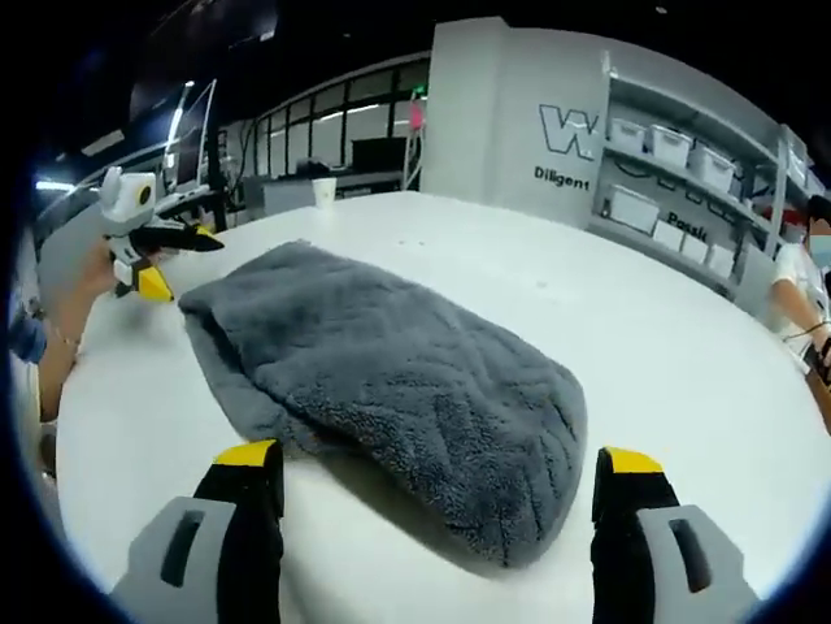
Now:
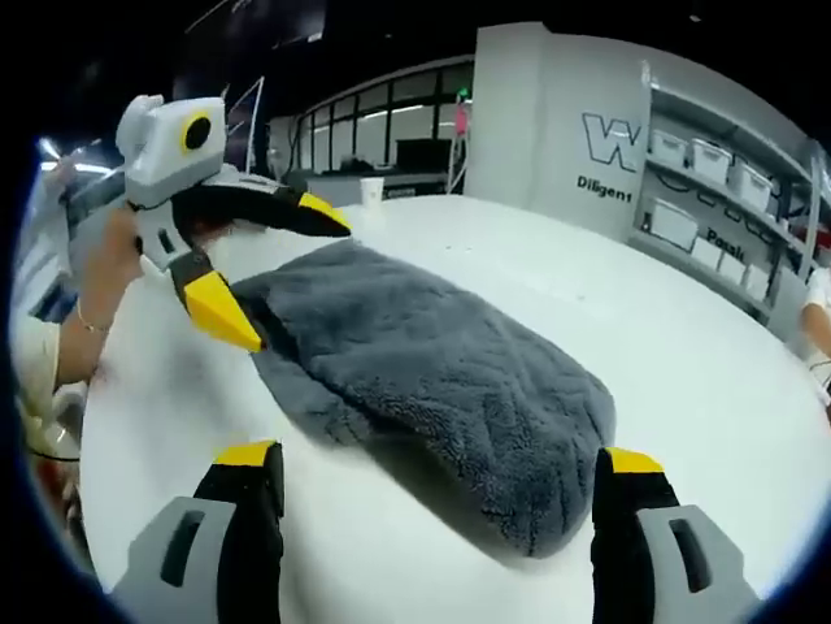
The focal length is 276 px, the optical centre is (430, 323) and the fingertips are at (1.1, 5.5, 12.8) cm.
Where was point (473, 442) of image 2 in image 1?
[424, 450]
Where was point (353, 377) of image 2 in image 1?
[295, 385]
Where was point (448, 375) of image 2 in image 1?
[394, 376]
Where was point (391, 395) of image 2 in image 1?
[332, 403]
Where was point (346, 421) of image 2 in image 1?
[291, 434]
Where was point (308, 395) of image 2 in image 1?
[254, 408]
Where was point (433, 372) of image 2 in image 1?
[378, 374]
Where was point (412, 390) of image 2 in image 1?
[354, 396]
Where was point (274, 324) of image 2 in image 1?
[220, 335]
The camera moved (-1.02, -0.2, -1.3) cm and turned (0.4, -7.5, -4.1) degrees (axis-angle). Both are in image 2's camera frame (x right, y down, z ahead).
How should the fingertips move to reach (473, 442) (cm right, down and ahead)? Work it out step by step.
In image 1: (424, 450)
Lens distortion: too large to triangulate
Estimated depth ≈ 11.6 cm
Right of the camera ≈ 1.9 cm
Down from the camera ≈ 5.4 cm
Offset = (right, down, depth) - fingertips = (1.9, 5.4, 11.6) - (1.1, 5.5, 12.8) = (0.8, -0.1, -1.2) cm
Between the fingers? yes
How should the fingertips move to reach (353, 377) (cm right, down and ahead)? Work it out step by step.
In image 1: (295, 385)
Lens distortion: too large to triangulate
Estimated depth ≈ 15.3 cm
Right of the camera ≈ -4.4 cm
Down from the camera ≈ 3.1 cm
Offset = (right, down, depth) - fingertips = (-4.4, 3.1, 15.3) - (1.1, 5.5, 12.8) = (-5.5, -2.4, 2.5) cm
Between the fingers? no
